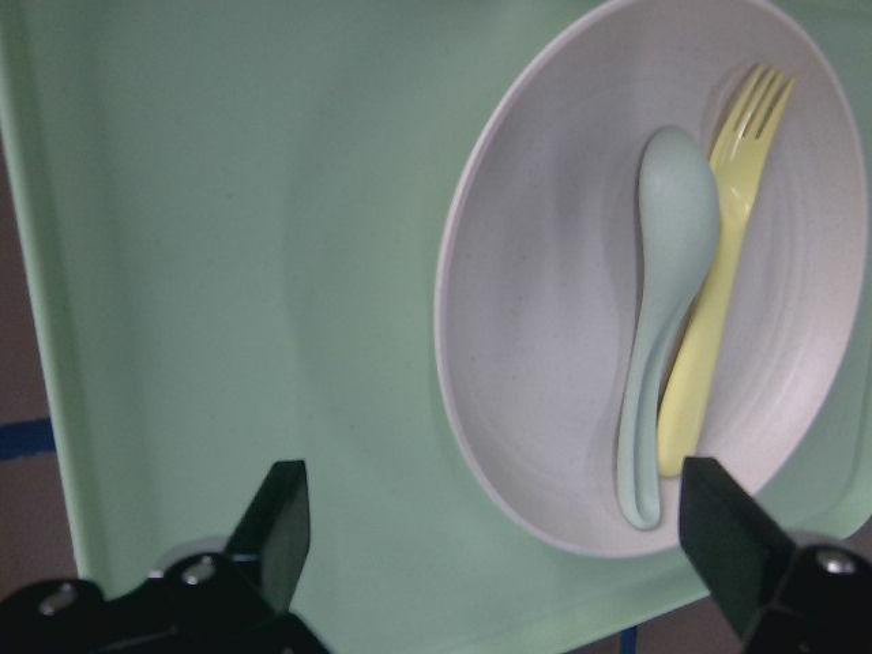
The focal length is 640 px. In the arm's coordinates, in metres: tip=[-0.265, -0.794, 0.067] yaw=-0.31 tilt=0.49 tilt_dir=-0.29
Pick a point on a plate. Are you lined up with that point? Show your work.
Plate: at (540, 258)
Where the gripper would land: (404, 413)
Offset right in the picture ~ 0.049 m
Offset up in the picture ~ 0.048 m
Picture right, in the arm's axes = (cos(yaw), sin(yaw)) = (cos(-0.31), sin(-0.31)) = (0.952, -0.305)
Picture up, in the arm's axes = (-sin(yaw), cos(yaw)) = (0.305, 0.952)
Move = offset right * picture right + offset up * picture up = 0.049 * (0.952, -0.305) + 0.048 * (0.305, 0.952) = (0.061, 0.031) m
Goal = tip + move = (-0.265, -0.794) + (0.061, 0.031) = (-0.204, -0.763) m
Length of the move = sqrt(0.061**2 + 0.031**2) = 0.068 m
Lined up (within 0.02 m)? 0.068 >= 0.02, so no
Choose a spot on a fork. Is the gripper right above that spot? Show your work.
Fork: at (737, 160)
Where the gripper would land: (404, 413)
Offset right in the picture ~ 0.135 m
Offset up in the picture ~ 0.081 m
Picture right, in the arm's axes = (cos(yaw), sin(yaw)) = (cos(-0.31), sin(-0.31)) = (0.952, -0.305)
Picture up, in the arm's axes = (-sin(yaw), cos(yaw)) = (0.305, 0.952)
Move = offset right * picture right + offset up * picture up = 0.135 * (0.952, -0.305) + 0.081 * (0.305, 0.952) = (0.153, 0.036) m
Goal = tip + move = (-0.265, -0.794) + (0.153, 0.036) = (-0.112, -0.758) m
Length of the move = sqrt(0.153**2 + 0.036**2) = 0.157 m
Lined up (within 0.02 m)? 0.157 >= 0.02, so no
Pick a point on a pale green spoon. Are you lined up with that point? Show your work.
Pale green spoon: at (679, 217)
Where the gripper would land: (404, 413)
Offset right in the picture ~ 0.094 m
Offset up in the picture ~ 0.061 m
Picture right, in the arm's axes = (cos(yaw), sin(yaw)) = (cos(-0.31), sin(-0.31)) = (0.952, -0.305)
Picture up, in the arm's axes = (-sin(yaw), cos(yaw)) = (0.305, 0.952)
Move = offset right * picture right + offset up * picture up = 0.094 * (0.952, -0.305) + 0.061 * (0.305, 0.952) = (0.108, 0.029) m
Goal = tip + move = (-0.265, -0.794) + (0.108, 0.029) = (-0.157, -0.765) m
Length of the move = sqrt(0.108**2 + 0.029**2) = 0.112 m
Lined up (within 0.02 m)? 0.112 >= 0.02, so no
